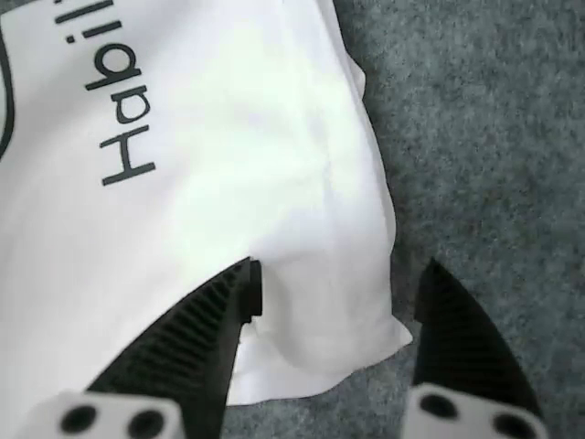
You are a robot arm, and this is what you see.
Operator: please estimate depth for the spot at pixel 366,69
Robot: 154 mm.
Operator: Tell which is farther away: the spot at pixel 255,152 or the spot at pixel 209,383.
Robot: The spot at pixel 255,152.
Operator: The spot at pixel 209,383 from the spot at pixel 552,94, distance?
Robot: 151 mm.
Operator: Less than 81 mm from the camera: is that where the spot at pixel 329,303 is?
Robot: Nope.
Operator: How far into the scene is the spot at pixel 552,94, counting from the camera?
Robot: 151 mm.
